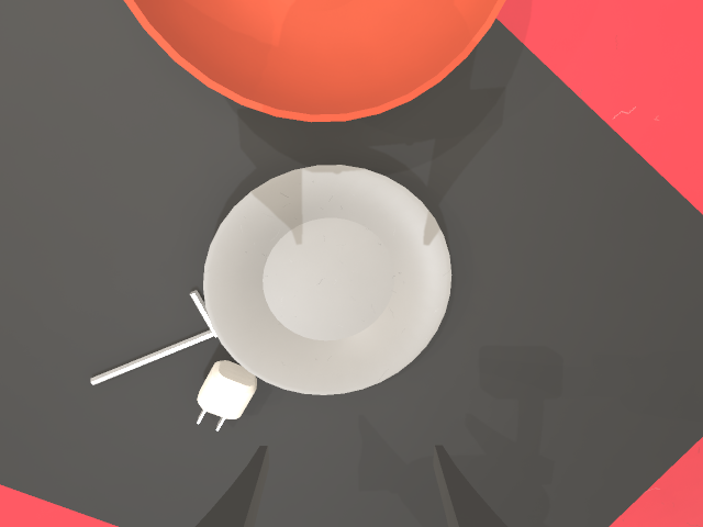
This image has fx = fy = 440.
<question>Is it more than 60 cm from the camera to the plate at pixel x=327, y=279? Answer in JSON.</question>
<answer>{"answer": false}</answer>
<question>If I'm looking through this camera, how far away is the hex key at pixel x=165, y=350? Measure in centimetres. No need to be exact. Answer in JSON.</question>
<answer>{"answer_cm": 27}</answer>
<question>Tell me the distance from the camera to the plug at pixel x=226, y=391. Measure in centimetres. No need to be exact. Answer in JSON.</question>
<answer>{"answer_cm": 26}</answer>
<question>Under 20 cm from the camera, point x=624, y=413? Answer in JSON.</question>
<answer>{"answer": false}</answer>
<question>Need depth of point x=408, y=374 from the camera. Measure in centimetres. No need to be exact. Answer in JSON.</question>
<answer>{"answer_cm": 30}</answer>
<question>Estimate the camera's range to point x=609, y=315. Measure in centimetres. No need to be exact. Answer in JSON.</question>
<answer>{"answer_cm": 30}</answer>
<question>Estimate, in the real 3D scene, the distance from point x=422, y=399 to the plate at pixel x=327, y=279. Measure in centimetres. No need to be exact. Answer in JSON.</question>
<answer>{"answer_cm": 11}</answer>
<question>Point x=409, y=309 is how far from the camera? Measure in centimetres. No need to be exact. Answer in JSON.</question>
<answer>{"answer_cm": 27}</answer>
